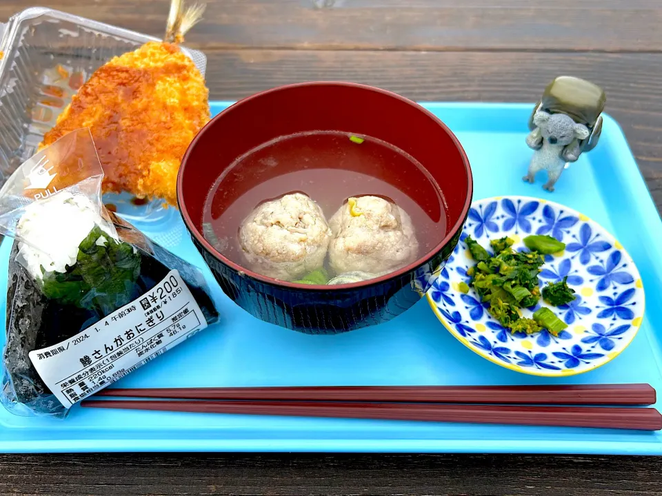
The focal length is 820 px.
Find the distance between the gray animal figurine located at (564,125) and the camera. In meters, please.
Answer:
That's 0.370 m.
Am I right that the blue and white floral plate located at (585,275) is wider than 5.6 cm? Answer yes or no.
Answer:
yes
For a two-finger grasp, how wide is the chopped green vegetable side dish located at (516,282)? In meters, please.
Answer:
I'd put it at 0.056 m.
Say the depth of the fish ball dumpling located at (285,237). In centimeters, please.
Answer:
Roughly 32.3 cm.
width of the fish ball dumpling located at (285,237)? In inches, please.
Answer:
Roughly 1.4 in.
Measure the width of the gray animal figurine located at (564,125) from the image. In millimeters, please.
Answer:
It's about 33 mm across.
